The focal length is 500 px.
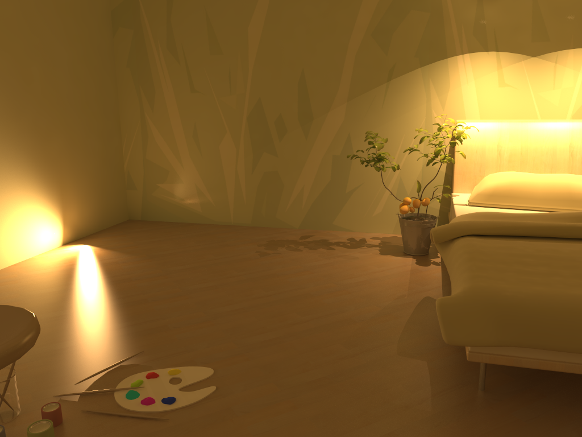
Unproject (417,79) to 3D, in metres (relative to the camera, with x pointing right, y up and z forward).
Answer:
(0.93, 1.02, 3.72)

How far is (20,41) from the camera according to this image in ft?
11.0

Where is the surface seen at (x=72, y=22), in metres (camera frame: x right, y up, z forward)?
(-1.65, 1.48, 3.81)

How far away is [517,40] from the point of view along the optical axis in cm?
349

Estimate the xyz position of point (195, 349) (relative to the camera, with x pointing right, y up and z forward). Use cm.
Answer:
(-41, -56, 217)

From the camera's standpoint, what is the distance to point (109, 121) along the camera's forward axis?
4.30 meters

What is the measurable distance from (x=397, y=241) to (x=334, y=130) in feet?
3.27

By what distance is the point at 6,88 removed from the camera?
10.7 feet

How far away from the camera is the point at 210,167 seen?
4317 mm

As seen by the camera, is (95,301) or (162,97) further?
(162,97)

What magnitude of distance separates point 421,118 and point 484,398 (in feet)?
8.00

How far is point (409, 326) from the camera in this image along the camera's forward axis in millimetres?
2369

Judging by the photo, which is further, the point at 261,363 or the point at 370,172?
the point at 370,172

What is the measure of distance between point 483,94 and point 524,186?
35.0 inches

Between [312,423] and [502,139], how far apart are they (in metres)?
2.65

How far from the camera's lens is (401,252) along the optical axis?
3.53 meters

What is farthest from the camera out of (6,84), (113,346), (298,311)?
(6,84)

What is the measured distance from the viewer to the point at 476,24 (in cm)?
354

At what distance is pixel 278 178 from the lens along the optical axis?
13.7 feet

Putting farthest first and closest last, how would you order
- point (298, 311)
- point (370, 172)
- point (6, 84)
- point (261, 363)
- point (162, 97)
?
point (162, 97)
point (370, 172)
point (6, 84)
point (298, 311)
point (261, 363)

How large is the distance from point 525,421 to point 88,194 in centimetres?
353

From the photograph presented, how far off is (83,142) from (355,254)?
7.59 feet

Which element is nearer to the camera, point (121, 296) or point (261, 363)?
point (261, 363)
